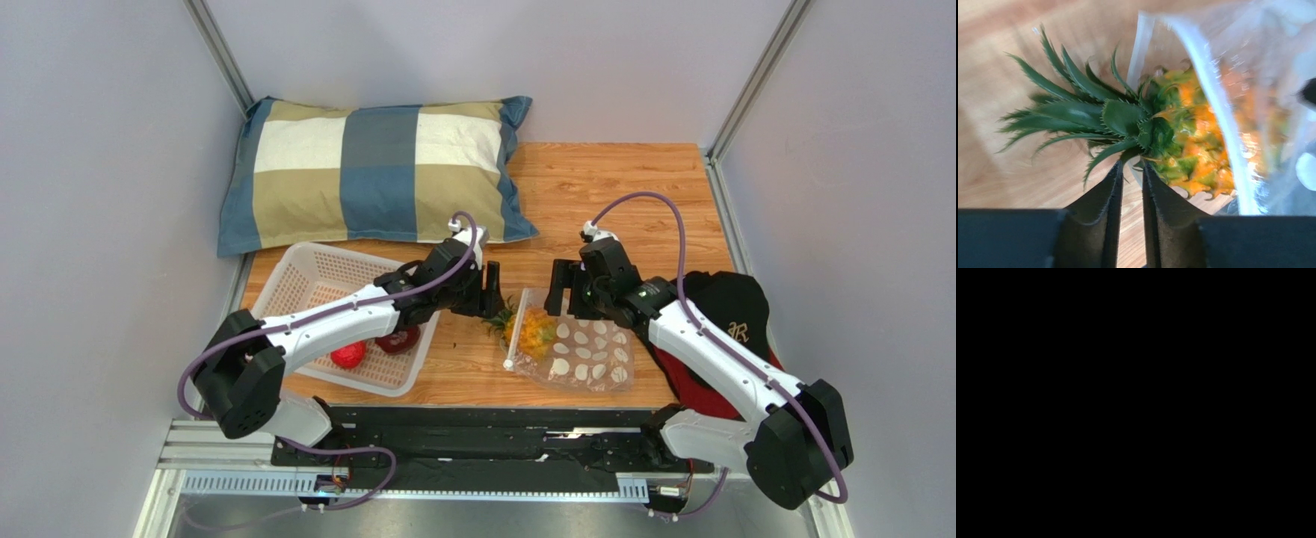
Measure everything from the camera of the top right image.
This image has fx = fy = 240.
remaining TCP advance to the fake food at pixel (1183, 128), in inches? The fake food at pixel (1183, 128): 0.7 in.
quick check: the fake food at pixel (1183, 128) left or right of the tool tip The answer is right.
